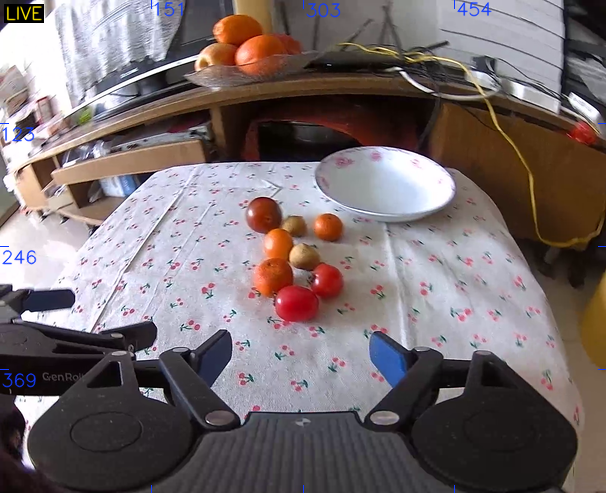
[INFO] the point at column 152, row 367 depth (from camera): 78 millimeters
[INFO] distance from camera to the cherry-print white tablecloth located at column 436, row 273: 251 millimeters
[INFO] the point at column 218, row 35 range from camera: 363 millimeters
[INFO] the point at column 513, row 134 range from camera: 342 millimeters
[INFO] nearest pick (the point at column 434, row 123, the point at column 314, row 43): The point at column 434, row 123
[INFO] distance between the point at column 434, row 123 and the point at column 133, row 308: 561 millimeters
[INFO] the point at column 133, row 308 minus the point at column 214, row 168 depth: -205 millimeters
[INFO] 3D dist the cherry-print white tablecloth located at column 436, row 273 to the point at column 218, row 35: 526 millimeters
